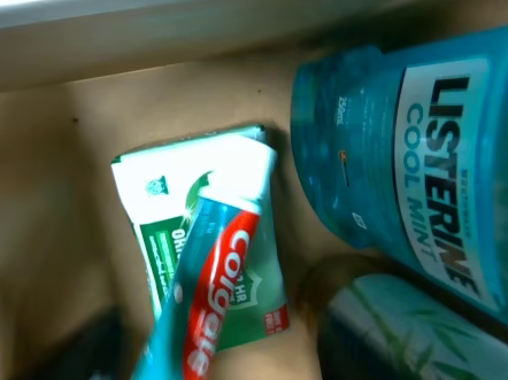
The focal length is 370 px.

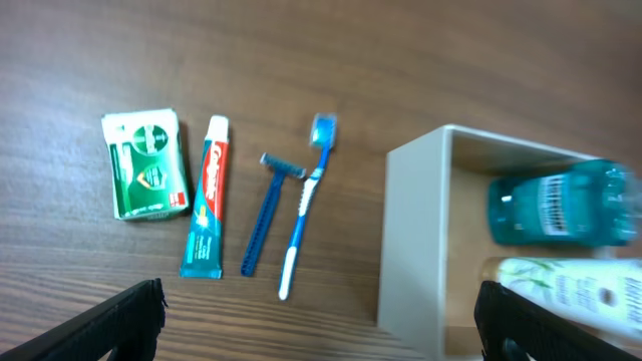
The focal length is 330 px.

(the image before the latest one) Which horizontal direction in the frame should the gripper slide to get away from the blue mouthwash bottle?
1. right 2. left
2.

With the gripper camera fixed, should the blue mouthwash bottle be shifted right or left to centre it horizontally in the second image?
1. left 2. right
1.

